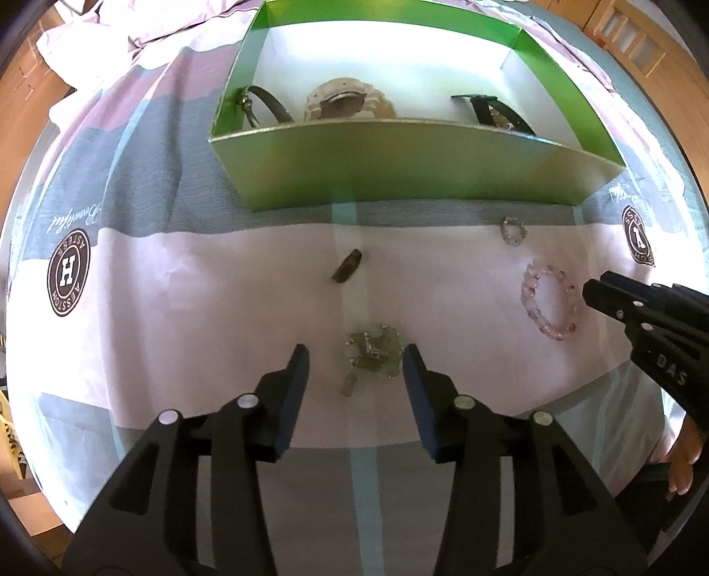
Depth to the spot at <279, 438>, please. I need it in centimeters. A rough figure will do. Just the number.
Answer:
7
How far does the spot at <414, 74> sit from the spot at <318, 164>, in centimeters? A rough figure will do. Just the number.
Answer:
19
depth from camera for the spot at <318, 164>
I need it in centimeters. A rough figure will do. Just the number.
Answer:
13
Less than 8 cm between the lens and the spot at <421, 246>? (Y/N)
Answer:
N
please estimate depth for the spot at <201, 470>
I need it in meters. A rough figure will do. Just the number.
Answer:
0.12
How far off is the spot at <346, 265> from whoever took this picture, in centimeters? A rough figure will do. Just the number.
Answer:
16
